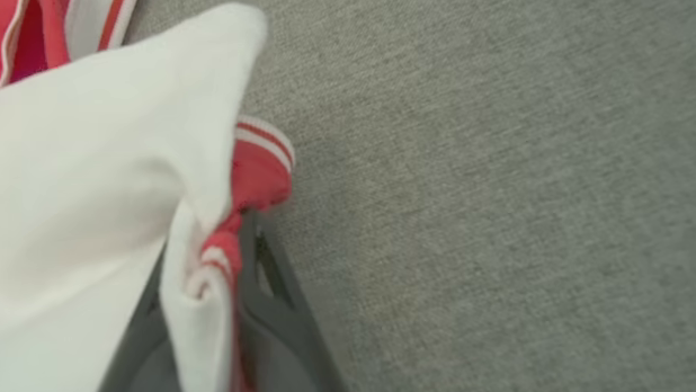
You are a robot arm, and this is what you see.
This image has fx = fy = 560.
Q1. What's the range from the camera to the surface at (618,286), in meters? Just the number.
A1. 0.128

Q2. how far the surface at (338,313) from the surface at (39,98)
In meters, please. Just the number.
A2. 0.085

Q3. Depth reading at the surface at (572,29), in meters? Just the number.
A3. 0.154

